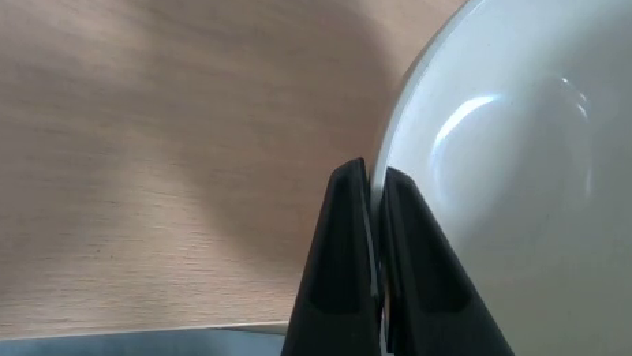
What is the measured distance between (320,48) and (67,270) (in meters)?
0.126

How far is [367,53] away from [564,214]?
0.359 ft

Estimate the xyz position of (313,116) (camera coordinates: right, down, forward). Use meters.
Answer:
(-0.001, -0.024, 0.177)

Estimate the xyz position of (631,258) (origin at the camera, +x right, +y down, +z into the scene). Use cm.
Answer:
(11.8, 3.0, 15.8)

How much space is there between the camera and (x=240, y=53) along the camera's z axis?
0.537 feet

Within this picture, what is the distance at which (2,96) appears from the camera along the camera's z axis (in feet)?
0.375

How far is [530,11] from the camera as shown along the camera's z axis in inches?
5.26

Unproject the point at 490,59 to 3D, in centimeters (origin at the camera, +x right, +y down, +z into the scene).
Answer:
(5.7, -3.9, 14.6)

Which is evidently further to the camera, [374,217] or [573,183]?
[573,183]

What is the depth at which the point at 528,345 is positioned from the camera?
0.151 m

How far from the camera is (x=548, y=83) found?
0.159 metres

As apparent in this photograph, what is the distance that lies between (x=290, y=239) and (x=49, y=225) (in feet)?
0.235

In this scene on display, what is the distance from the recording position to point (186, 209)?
0.135 m

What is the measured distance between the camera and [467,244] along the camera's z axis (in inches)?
6.41

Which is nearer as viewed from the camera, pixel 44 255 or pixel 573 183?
pixel 44 255

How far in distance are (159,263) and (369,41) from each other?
0.460ft

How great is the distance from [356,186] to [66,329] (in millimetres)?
78

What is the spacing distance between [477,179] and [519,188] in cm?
1.8

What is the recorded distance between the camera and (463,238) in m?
0.163

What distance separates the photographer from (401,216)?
96 millimetres

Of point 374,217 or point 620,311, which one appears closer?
point 374,217
